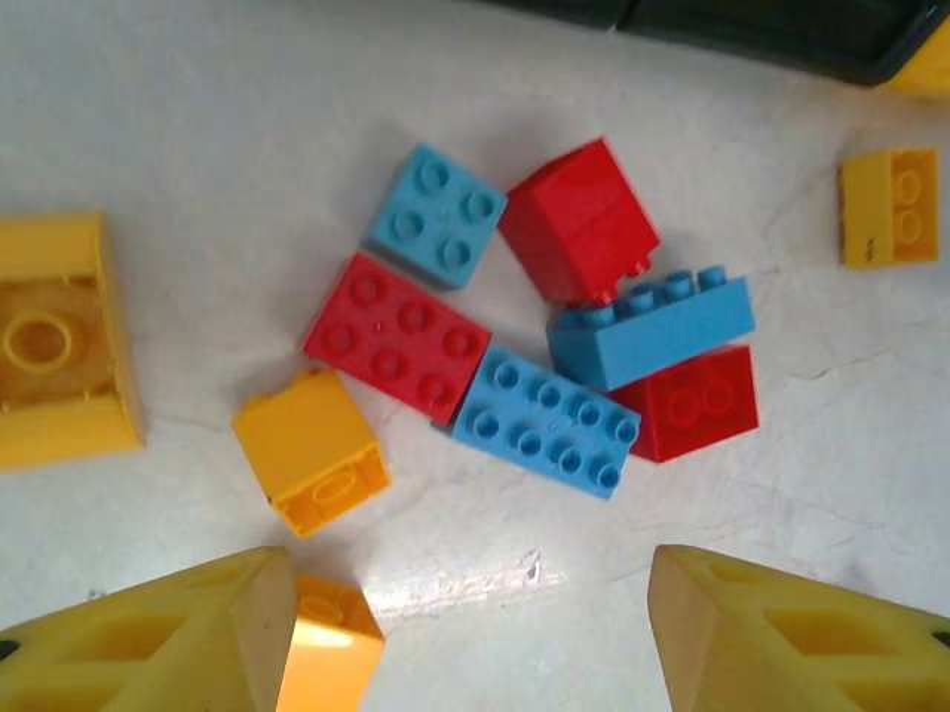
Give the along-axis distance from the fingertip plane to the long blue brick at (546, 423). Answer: 9.0 centimeters.
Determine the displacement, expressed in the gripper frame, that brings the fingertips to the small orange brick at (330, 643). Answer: 3.7 centimeters left / 6.3 centimeters down / 3.7 centimeters forward.
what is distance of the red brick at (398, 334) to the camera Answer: 16.7 centimeters.
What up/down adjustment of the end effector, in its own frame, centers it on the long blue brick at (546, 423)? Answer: 2.8 centimeters down.
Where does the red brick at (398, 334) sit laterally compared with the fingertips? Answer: 2.0 centimeters left.
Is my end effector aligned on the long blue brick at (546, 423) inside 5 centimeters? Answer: Yes.
